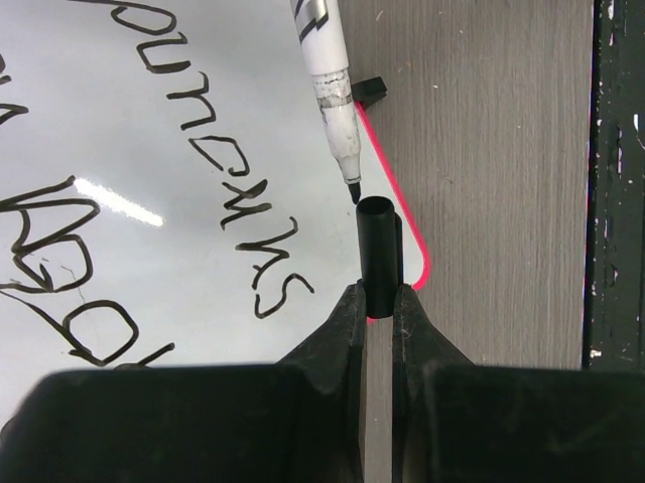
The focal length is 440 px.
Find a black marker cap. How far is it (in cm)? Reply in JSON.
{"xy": [380, 223], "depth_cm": 11.8}
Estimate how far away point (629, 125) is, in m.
0.355
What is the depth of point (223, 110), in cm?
27.6
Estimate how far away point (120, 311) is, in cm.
21.8
